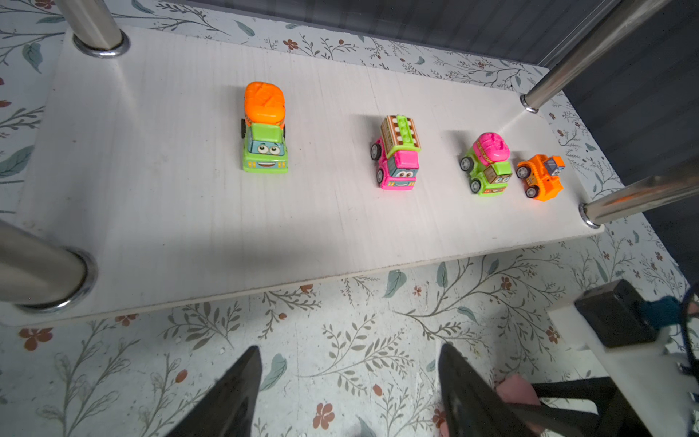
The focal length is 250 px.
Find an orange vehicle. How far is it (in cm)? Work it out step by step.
Pixel: (540, 177)
Edge pixels: (534, 156), (553, 197)
Size in the image = sqrt((553 - 534)^2 + (197 - 156)^2) = 45 px
Actual size ≈ 4.4 cm
Distance = focal length * actual size / size in the image = 250 * 4.4 / 45 = 24.4 cm
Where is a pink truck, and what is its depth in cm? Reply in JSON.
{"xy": [397, 155], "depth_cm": 18.6}
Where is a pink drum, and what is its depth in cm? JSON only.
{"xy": [486, 160], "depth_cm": 22.3}
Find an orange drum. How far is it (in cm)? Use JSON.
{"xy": [264, 103], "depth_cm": 15.5}
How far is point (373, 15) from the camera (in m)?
0.405
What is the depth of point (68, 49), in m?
0.165
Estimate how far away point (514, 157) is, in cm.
28.3
